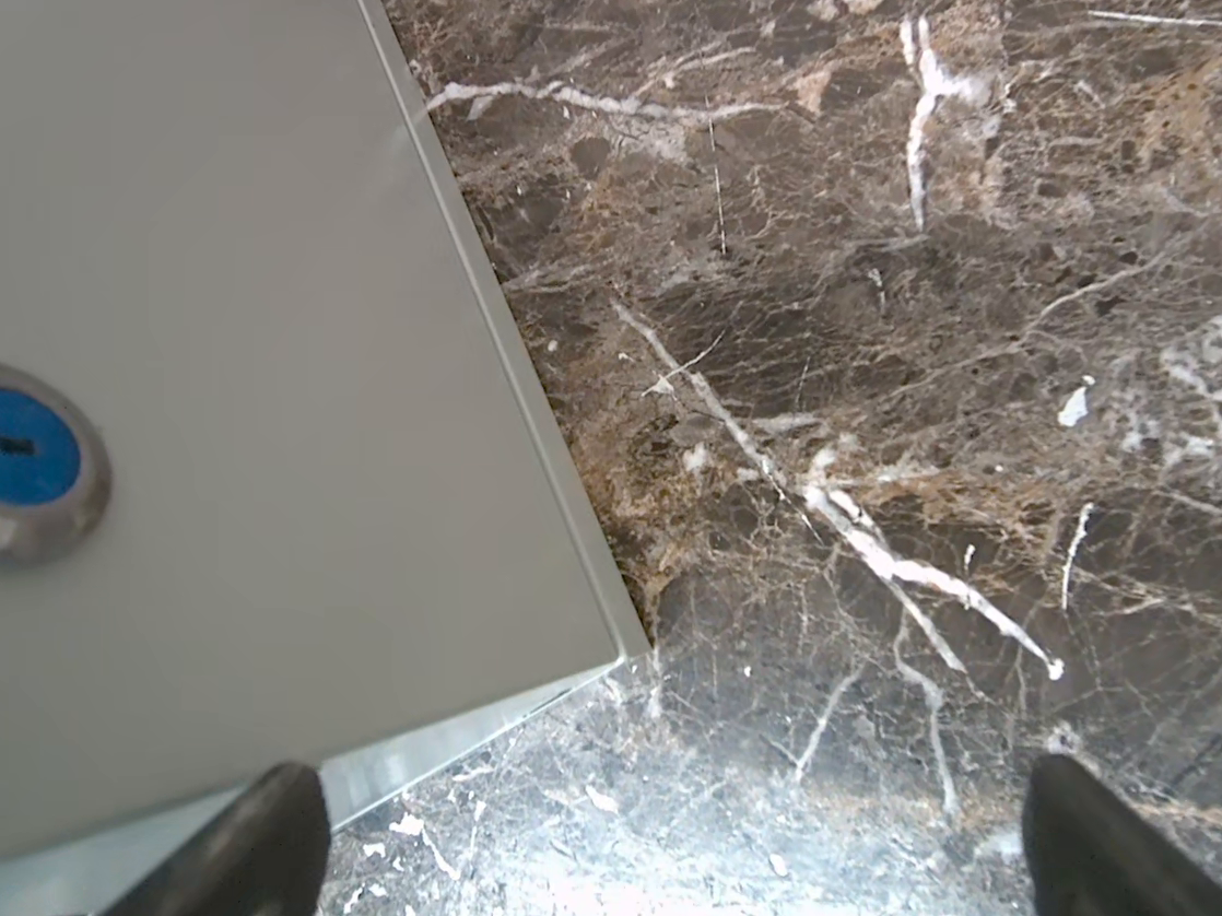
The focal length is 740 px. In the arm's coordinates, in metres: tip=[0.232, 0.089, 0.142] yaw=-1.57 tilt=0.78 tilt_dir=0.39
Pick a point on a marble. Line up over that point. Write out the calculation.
Marble: pixel (1100, 238)
Spot straight below the gripper: (824, 671)
Offset right in the picture ≈ 0.086 m
Offset up in the picture ≈ 0.115 m
Picture right, in the arm's axes = (cos(yaw), sin(yaw)) = (cos(-1.57), sin(-1.57)) = (0.001, -1.000)
Picture up, in the arm's axes = (-sin(yaw), cos(yaw)) = (1.000, 0.001)
Move = offset right · picture right + offset up · picture up = 0.086 · (0.001, -1.000) + 0.115 · (1.000, 0.001) = (0.115, -0.086) m
New position = tip + move = (0.232, 0.089) + (0.115, -0.086) = (0.347, 0.003) m
Length of the move = √(0.115² + (-0.086)²) = 0.144 m
Lined up before the move (within 0.02 m)? 0.144 ≥ 0.02, so no
